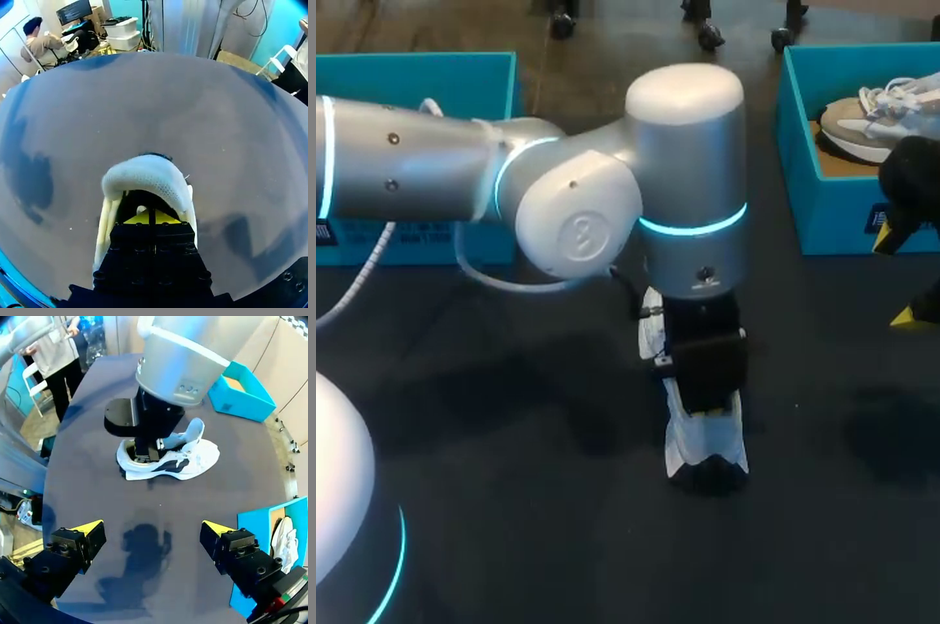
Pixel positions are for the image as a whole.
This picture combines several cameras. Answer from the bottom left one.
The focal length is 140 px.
Which is more close to camera, the spot at pixel (68, 412) or the shoe @ (177, 460)?
a: the spot at pixel (68, 412)
b: the shoe @ (177, 460)

b: the shoe @ (177, 460)

Where along the depth axis is the spot at pixel (80, 444), counting from the camera?
a: 413 millimetres
b: 614 millimetres

a: 413 millimetres

How much distance separates the camera from the spot at pixel (217, 444)?
a: 253 millimetres
b: 148 millimetres
c: 434 millimetres
d: 744 millimetres

c: 434 millimetres

Is the spot at pixel (43, 446) nearer than 600 millimetres to the camera or not?
a: No
b: Yes

a: No

